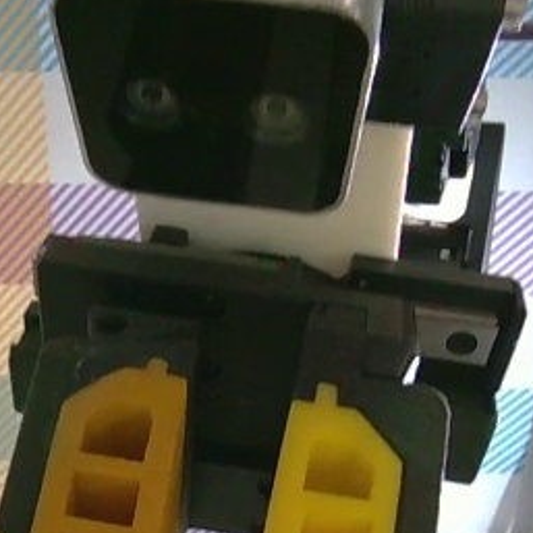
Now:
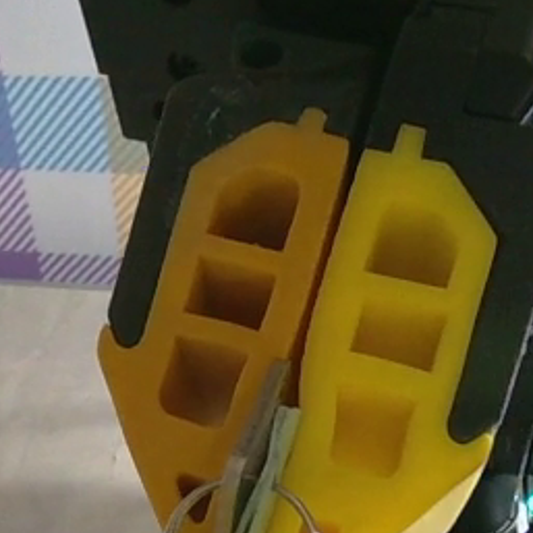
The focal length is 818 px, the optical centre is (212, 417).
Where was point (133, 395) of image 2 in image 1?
moved
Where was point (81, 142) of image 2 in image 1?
out of view
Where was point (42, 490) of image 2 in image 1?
out of view
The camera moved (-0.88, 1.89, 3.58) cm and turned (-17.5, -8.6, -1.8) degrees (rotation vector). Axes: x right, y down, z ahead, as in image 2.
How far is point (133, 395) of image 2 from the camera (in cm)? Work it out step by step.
Same point in image 1: it moved, so can't triangulate
Depth by eye: about 10.6 cm
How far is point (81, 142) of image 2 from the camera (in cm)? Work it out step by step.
Same point in image 1: out of view, so can't triangulate
Depth by eye: about 74.6 cm
